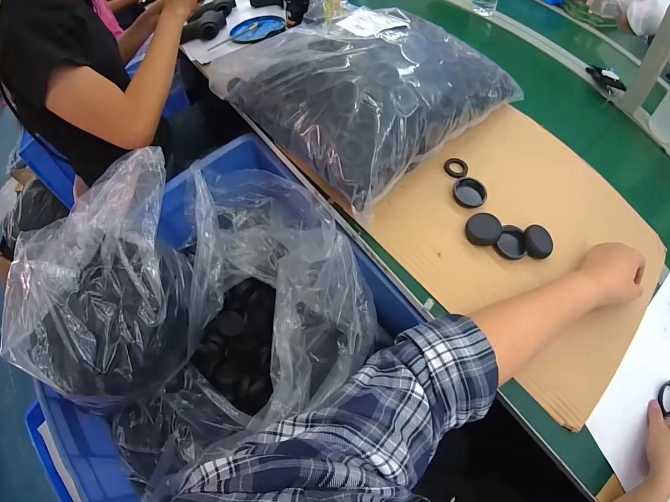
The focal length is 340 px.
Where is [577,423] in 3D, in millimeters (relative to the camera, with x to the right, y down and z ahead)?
(253, 184, 258)

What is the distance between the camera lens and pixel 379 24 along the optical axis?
356 mm

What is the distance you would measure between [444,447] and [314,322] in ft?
0.850

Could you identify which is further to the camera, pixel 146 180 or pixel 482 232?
pixel 146 180

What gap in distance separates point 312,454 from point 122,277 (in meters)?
0.336

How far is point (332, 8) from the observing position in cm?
53.7

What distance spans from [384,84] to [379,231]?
0.537ft

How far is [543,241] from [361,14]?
1.244 feet

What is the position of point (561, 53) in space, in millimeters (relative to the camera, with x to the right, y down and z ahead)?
(525, -480, 576)

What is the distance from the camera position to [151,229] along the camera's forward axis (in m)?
0.375

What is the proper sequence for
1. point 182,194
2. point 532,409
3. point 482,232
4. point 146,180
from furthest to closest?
1. point 182,194
2. point 146,180
3. point 482,232
4. point 532,409

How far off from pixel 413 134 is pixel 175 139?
0.617 m

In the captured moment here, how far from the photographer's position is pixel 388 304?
400mm

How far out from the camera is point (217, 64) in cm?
47.1

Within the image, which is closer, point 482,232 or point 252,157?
point 482,232

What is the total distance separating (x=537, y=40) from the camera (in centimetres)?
59.9

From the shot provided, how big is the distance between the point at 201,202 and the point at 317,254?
18.7 centimetres

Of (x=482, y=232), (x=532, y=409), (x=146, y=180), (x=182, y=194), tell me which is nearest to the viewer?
(x=532, y=409)

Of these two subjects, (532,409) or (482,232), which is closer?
(532,409)

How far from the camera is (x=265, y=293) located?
21.00 inches

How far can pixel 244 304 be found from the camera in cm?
53.1

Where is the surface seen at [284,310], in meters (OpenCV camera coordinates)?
(-0.068, 0.080, 0.451)

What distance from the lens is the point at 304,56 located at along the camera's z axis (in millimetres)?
363
